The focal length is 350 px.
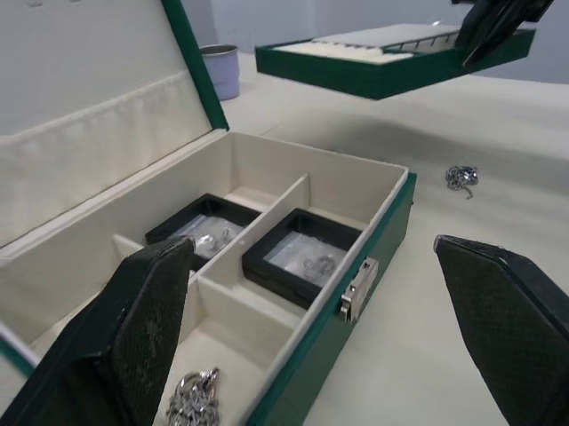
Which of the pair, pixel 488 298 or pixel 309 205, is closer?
pixel 488 298

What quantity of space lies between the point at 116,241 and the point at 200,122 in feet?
0.465

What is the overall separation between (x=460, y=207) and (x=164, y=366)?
0.977ft

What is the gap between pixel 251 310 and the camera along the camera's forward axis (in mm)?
183

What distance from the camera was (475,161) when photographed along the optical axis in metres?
0.370

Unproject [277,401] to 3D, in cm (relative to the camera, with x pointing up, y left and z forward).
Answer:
(-7.0, 0.3, 12.8)

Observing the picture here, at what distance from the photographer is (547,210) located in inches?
11.62

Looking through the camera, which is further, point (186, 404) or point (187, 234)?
point (187, 234)

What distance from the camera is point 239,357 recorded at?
0.644 ft

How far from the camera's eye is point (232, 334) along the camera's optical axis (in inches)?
8.17

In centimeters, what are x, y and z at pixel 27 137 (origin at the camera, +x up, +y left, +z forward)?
(4.9, 16.9, 22.7)

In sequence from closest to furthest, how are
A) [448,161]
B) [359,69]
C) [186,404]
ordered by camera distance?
[186,404]
[359,69]
[448,161]

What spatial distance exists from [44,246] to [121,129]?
109mm

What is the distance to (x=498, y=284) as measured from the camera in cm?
7.3

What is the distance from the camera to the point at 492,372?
7.5 cm

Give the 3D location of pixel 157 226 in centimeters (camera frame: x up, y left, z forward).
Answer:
(-1.1, 9.6, 26.2)

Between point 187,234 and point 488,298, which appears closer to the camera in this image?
point 488,298

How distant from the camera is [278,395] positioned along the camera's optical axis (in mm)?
128

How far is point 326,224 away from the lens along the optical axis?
0.861 ft

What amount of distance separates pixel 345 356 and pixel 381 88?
182mm

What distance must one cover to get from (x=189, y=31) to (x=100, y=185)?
149 mm

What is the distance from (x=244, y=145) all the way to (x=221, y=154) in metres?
0.023

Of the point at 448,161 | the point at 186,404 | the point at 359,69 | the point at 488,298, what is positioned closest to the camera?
the point at 488,298
